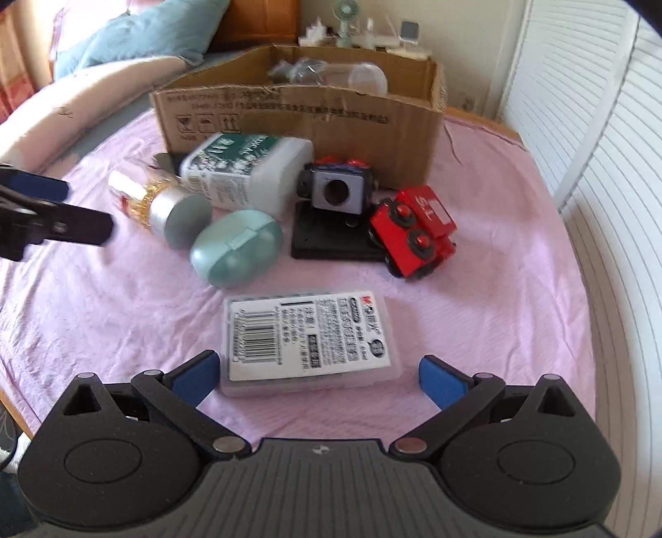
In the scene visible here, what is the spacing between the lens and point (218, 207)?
21.5 centimetres

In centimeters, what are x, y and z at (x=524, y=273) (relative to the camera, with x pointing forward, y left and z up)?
(19.4, -14.9, 0.8)

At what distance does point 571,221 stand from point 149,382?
66.0cm

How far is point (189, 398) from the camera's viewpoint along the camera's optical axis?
0.332 feet

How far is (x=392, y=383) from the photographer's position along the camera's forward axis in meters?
0.149

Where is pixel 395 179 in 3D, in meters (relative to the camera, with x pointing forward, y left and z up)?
(0.222, -0.055, 0.080)

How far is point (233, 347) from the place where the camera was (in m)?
0.147

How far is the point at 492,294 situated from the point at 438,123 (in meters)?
0.120

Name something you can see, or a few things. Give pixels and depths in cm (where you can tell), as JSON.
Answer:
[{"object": "teal oval case", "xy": [238, 248], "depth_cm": 17.0}, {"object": "cardboard box", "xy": [298, 120], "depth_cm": 20.7}, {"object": "pink cloth", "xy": [104, 315], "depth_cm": 16.3}, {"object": "flat clear plastic case", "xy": [310, 339]}]

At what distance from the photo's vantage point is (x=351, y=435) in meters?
0.132

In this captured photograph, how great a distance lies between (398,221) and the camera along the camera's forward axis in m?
0.169

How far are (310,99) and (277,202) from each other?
0.267ft

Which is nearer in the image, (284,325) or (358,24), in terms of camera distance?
(284,325)

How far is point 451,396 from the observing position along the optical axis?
0.102m

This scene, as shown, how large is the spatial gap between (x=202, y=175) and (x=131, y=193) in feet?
0.181

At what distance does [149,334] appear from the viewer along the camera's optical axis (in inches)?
6.22

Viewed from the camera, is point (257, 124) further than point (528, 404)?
Yes

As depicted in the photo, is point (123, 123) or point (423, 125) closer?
point (423, 125)
